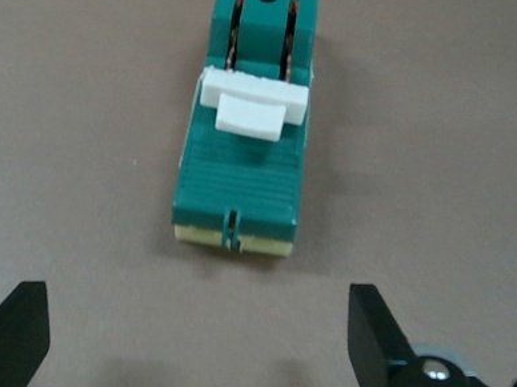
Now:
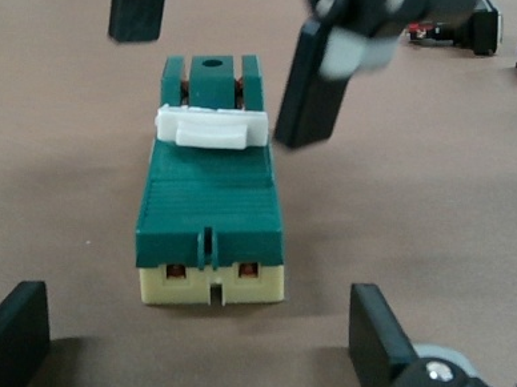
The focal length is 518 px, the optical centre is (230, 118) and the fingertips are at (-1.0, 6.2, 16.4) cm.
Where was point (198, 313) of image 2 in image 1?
[219, 255]
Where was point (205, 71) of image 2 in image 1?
[258, 10]
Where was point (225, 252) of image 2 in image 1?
[246, 228]
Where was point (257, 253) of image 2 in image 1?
[273, 233]
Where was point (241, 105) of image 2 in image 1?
[287, 70]
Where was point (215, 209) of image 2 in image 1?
[243, 189]
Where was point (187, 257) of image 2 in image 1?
[213, 226]
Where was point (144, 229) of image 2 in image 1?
[179, 201]
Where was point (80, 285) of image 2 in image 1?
[125, 210]
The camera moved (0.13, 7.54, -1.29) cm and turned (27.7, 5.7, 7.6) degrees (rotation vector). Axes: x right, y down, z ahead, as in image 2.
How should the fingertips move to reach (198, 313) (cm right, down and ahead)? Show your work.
Match in image 1: (219, 255)
Lens distortion: small
Corrected for the turn = (219, 255) rotated by (-27.7, -5.7, -7.6) degrees = (199, 599)
Parallax in y = 599 - 313 = 286 px
Pixels from centre = 599 - 118 = 481 px
Depth = (focal length * move down - pixels from centre * move ahead) / parallax = (518 * 7.54 - 481 * (-1.29)) / 286 = (3905.72 - (-620.49)) / 286 = 4526.21 / 286 = 15.8 cm
Right of the camera = (x - centre x) * depth / focal length = (198 - 230) * 15.8 / 518 = -1.0 cm
Down from the camera = (y - centre y) * depth / focal length = (313 - 118) * 15.8 / 518 = 5.9 cm
From the fingertips = (right, down, depth) - fingertips = (-1.0, 5.9, 15.8) - (-1.0, 6.2, 16.4) = (0.0, -0.3, -0.6) cm
Between the fingers? yes
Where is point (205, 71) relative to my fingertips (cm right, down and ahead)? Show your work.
Match in image 1: (258, 10)
Lens distortion: small
Corrected for the turn = (258, 10) rotated by (-27.7, -5.7, -7.6) degrees = (208, 266)
Parallax in y = 266 - 71 = 195 px
Pixels from centre = 266 - 118 = 148 px
Depth = (focal length * move down - pixels from centre * move ahead) / parallax = (518 * 7.54 - 148 * (-1.29)) / 195 = (3905.72 - (-190.92)) / 195 = 4096.64 / 195 = 21.0 cm
Right of the camera = (x - centre x) * depth / focal length = (205 - 230) * 21.0 / 518 = -1.0 cm
Down from the camera = (y - centre y) * depth / focal length = (71 - 118) * 21.0 / 518 = -1.9 cm
From the fingertips = (right, down, depth) - fingertips = (-1.0, -1.9, 21.0) - (-1.0, 6.2, 16.4) = (0.0, -8.1, 4.6) cm
Between the fingers? no
